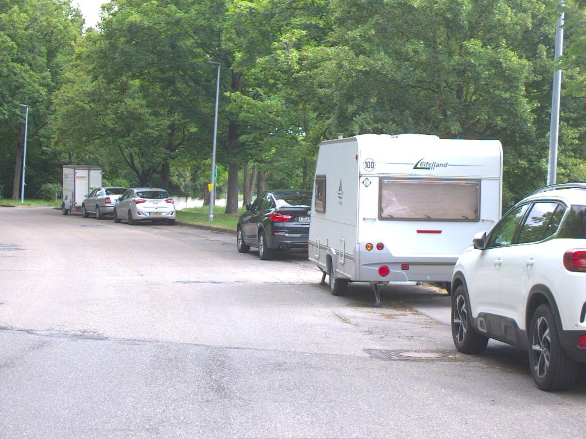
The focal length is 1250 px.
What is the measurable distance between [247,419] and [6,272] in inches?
613

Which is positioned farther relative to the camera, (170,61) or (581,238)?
(170,61)

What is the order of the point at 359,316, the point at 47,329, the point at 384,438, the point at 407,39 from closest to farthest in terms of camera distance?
the point at 384,438, the point at 47,329, the point at 359,316, the point at 407,39

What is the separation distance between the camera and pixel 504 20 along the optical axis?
26.5m

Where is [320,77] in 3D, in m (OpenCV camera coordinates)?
(0.71, -3.69, 32.61)

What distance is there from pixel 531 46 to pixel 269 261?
7954mm

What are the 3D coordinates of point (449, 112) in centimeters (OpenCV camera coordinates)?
(395, -267, 3157)

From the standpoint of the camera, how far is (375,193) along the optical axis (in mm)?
17815

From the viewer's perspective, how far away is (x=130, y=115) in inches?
2312

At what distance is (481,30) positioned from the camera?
28524mm

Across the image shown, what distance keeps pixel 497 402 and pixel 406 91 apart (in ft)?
61.3

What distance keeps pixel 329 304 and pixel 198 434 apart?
10305 millimetres

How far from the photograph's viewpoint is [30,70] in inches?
3031

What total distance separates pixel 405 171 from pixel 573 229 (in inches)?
307

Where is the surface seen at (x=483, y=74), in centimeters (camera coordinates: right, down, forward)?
(399, -301, 2617)

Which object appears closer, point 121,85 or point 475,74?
point 475,74

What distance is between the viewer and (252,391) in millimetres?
10070

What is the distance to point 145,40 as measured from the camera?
49.6m

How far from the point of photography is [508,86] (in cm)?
2609

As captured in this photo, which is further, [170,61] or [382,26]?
[170,61]

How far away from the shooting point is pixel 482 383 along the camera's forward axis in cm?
1080

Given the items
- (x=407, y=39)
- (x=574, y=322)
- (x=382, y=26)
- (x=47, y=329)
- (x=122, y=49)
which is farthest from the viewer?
(x=122, y=49)

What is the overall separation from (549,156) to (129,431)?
20.0 m
